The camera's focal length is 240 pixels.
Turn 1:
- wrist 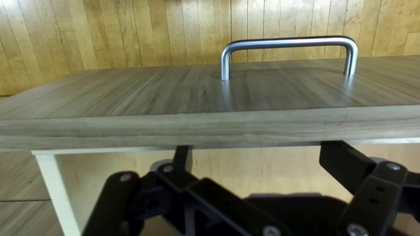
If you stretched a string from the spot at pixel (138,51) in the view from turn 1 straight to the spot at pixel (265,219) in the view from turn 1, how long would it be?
36 inches.
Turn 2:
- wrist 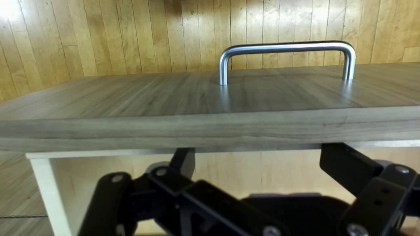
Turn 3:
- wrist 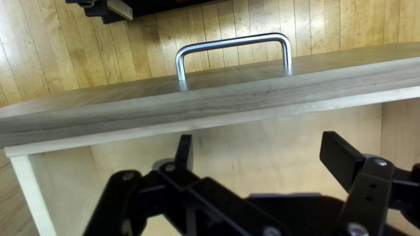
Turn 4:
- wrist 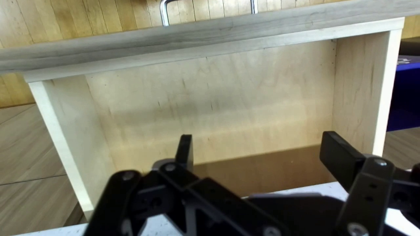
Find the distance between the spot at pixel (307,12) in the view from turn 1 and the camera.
33 inches.
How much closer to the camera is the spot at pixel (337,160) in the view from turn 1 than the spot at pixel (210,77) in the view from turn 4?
8 inches.
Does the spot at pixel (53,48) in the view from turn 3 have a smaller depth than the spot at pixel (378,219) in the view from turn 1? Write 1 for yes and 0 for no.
0
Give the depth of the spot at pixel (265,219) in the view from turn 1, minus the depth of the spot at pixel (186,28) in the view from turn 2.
-32 inches.
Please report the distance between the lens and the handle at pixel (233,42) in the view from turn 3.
8 inches.
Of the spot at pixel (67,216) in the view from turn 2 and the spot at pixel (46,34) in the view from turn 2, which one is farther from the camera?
The spot at pixel (46,34) in the view from turn 2.
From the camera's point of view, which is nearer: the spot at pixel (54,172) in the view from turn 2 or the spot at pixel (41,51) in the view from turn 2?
The spot at pixel (54,172) in the view from turn 2.
